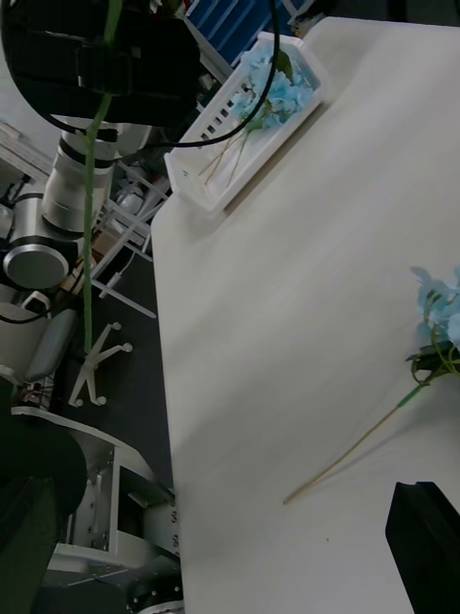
When you look at this photo, can you tell me which of the two, point <138, 279> or point <395, 134>, is positioned farther away from the camera that took it?
A) point <395, 134>
B) point <138, 279>
B

What's the depth to point <144, 483>?
A) 557 millimetres
B) 1008 millimetres
A

Tell me if point <207, 305> is beyond 300 millimetres from the camera.
A) Yes
B) No
A

